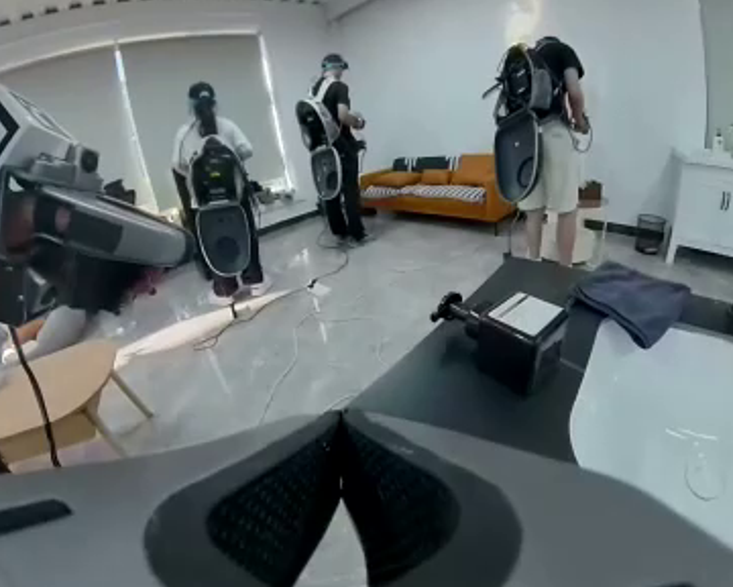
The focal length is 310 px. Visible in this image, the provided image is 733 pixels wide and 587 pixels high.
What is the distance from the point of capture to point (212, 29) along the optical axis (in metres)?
2.364

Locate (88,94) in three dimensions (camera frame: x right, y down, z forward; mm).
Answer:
(-2586, -1785, 1864)

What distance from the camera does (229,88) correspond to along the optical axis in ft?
9.176

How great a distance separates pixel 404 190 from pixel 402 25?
6.369 ft

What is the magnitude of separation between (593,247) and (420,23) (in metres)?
2.848

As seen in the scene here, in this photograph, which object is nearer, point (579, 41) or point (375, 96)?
point (579, 41)

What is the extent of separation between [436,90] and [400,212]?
1444 mm

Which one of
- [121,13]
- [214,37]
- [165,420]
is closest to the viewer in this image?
[165,420]

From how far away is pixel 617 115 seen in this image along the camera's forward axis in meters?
1.887

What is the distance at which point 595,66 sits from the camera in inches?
71.45

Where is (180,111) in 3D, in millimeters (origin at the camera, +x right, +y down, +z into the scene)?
(-1935, -1864, 2537)

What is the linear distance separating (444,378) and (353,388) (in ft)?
3.509

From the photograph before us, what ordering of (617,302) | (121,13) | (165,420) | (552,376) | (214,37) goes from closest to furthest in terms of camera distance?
(552,376) < (617,302) < (165,420) < (121,13) < (214,37)

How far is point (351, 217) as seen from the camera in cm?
278.3

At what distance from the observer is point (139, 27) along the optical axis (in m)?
1.884

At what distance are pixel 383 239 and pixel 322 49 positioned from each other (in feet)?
9.191

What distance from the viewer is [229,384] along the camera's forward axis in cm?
141.7

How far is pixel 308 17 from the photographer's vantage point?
298.8 cm

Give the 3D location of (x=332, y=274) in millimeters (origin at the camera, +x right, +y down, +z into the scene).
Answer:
(-259, -147, 2361)

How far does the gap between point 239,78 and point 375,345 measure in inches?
130.67

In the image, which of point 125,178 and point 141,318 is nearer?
point 141,318

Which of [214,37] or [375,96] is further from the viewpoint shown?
[375,96]

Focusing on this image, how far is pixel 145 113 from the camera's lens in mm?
2308
